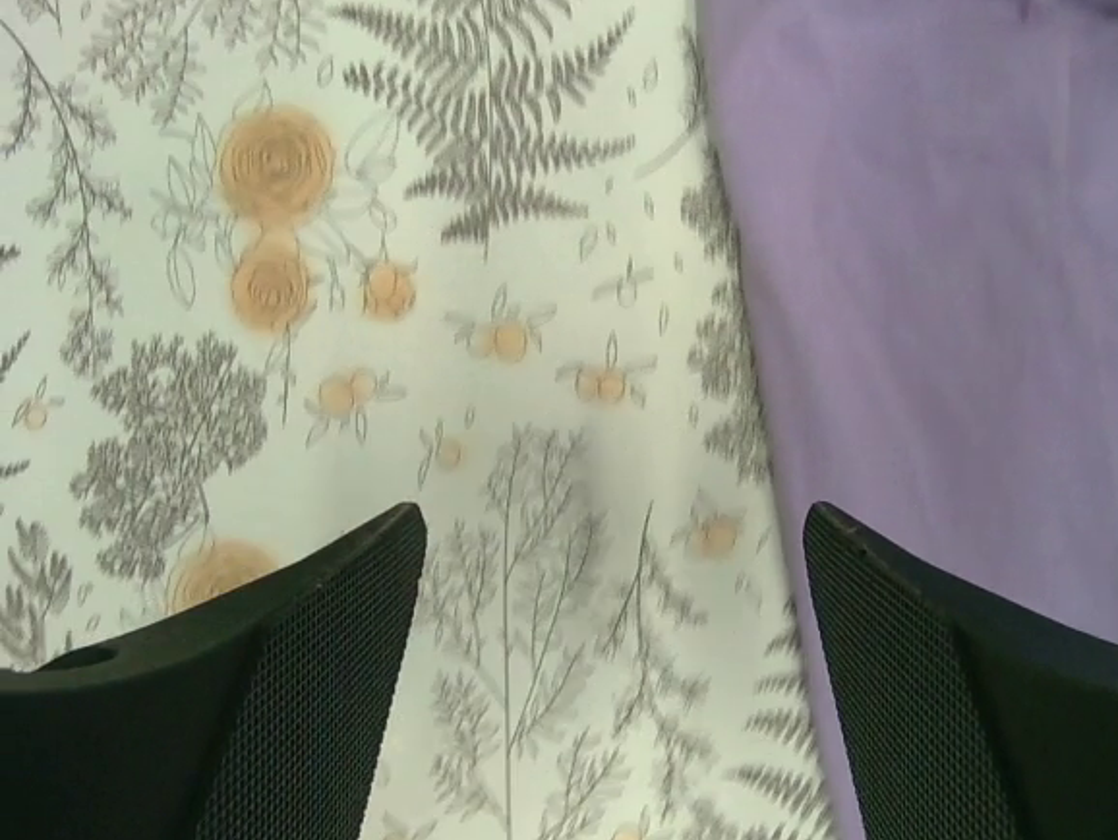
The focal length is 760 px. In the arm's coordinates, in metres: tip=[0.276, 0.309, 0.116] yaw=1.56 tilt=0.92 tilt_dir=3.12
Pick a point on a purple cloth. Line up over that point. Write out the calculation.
Purple cloth: pixel (977, 144)
Going straight down, the gripper lands at: (614, 495)
Error right in the picture ~ 0.120 m
Error up in the picture ~ 0.116 m
Picture right, in the arm's axes = (cos(yaw), sin(yaw)) = (cos(1.56), sin(1.56)) = (0.011, 1.000)
Picture up, in the arm's axes = (-sin(yaw), cos(yaw)) = (-1.000, 0.011)
Move = error right * picture right + error up * picture up = 0.120 * (0.011, 1.000) + 0.116 * (-1.000, 0.011) = (-0.115, 0.121) m
Goal = tip + move = (0.276, 0.309) + (-0.115, 0.121) = (0.161, 0.430) m
Distance to move = sqrt((-0.115)**2 + 0.121**2) = 0.167 m
Already lined up (within 0.02 m)? 0.167 >= 0.02, so no
